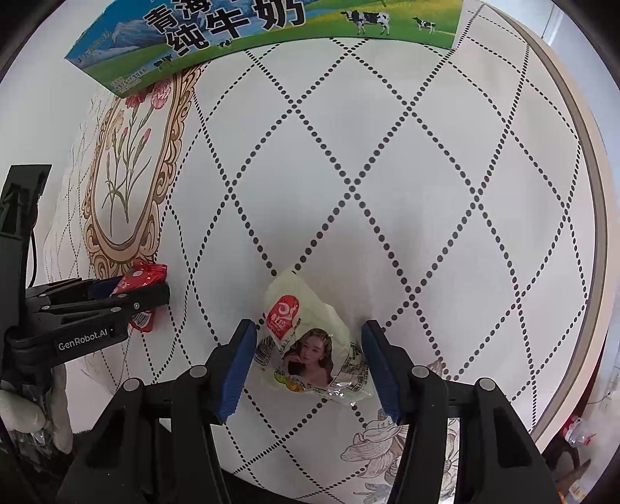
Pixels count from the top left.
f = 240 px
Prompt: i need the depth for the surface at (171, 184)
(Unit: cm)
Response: Maybe 15 centimeters.

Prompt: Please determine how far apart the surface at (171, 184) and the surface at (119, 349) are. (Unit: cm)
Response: ~19 centimeters

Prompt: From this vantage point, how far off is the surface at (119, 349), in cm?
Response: 19 centimeters, roughly.

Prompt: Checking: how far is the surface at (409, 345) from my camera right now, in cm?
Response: 11 centimeters, roughly.

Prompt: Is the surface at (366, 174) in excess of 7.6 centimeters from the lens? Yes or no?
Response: Yes

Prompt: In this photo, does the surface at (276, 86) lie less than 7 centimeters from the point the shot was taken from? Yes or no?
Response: No

